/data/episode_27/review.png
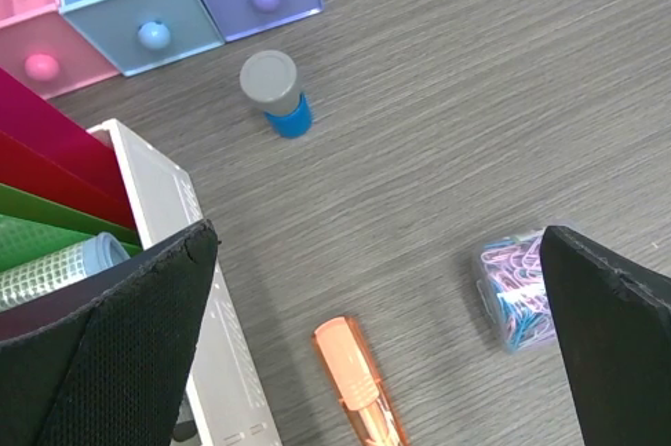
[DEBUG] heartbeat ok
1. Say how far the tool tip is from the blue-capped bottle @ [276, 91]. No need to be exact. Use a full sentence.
From the end effector fingertips to the blue-capped bottle @ [276, 91] it is 17 centimetres.
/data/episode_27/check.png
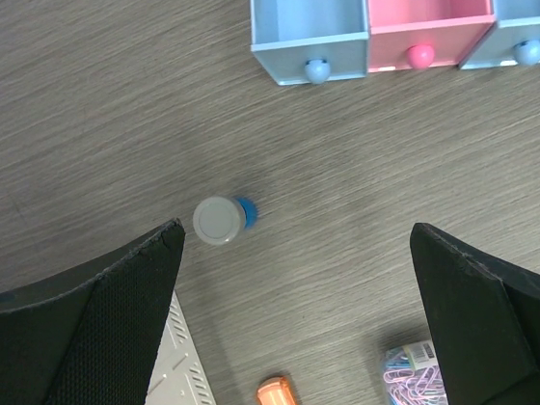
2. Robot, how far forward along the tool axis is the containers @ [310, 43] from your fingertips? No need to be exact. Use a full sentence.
The approach-axis offset between the TCP and the containers @ [310, 43] is 13 centimetres.
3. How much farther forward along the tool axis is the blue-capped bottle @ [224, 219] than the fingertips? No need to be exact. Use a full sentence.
The axial distance from the jaws to the blue-capped bottle @ [224, 219] is 6 centimetres.
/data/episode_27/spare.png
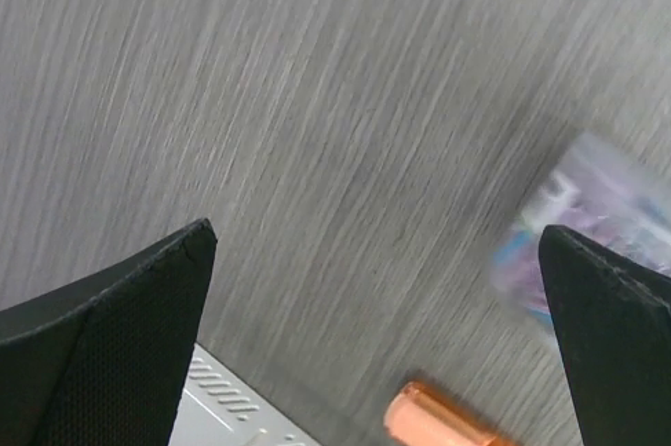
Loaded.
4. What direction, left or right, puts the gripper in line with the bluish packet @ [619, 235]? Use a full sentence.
Compared with the jaws, the bluish packet @ [619, 235] is off to the right.
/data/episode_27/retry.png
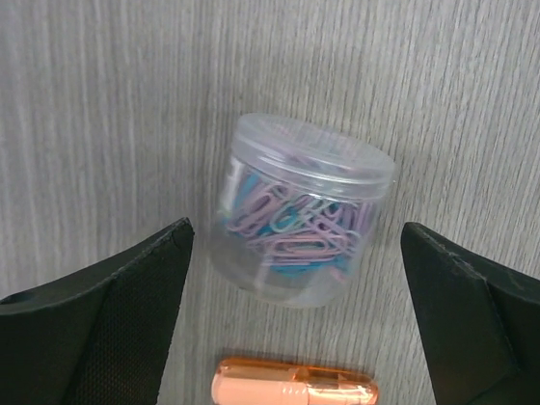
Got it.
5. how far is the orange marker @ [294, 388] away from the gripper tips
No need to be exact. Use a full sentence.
Measured at the fingertips, my distance to the orange marker @ [294, 388] is 9 centimetres.
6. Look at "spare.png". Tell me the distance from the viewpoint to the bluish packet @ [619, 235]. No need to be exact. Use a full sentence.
The camera's distance to the bluish packet @ [619, 235] comes out to 20 centimetres.
